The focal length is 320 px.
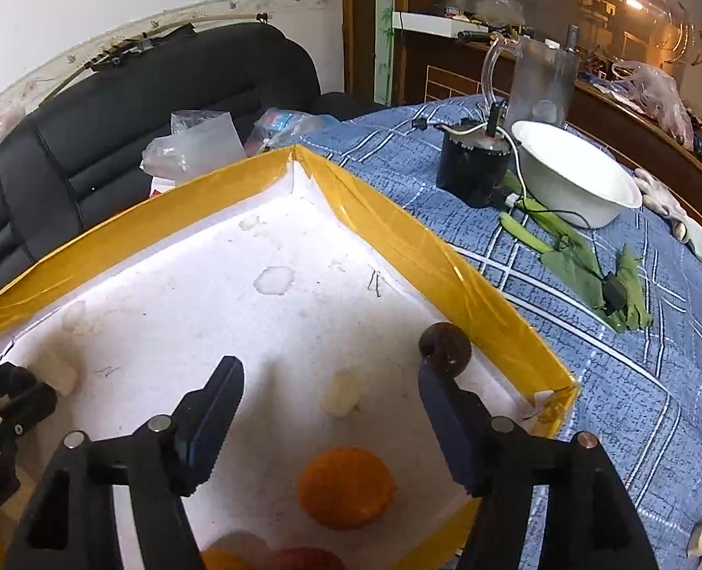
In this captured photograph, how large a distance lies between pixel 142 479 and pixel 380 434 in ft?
0.346

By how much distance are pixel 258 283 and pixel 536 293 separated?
169mm

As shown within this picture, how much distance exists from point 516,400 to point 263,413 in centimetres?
12.7

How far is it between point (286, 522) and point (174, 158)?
527mm

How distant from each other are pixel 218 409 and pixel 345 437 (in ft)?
0.221

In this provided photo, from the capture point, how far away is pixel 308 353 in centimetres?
15.6

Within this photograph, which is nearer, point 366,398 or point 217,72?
point 366,398

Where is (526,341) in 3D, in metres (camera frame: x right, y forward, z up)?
(0.080, 0.126, -0.026)

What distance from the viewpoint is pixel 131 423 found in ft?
0.398

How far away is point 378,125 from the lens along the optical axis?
1.081 ft

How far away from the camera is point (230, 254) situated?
0.196 m

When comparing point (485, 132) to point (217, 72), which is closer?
point (485, 132)

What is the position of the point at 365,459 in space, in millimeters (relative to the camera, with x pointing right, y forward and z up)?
(6, 103, -64)

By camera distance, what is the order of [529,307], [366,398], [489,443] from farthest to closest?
[529,307], [366,398], [489,443]

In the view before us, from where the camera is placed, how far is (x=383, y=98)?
1161mm

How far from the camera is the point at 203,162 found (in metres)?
0.470

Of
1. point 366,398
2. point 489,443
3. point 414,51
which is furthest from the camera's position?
point 414,51

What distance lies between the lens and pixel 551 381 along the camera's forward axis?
11.7cm

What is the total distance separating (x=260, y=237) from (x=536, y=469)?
0.198m

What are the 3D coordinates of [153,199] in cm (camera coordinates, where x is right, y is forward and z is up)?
(-12.4, 16.7, 5.4)

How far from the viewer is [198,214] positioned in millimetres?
196

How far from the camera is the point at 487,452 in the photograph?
2.75 inches
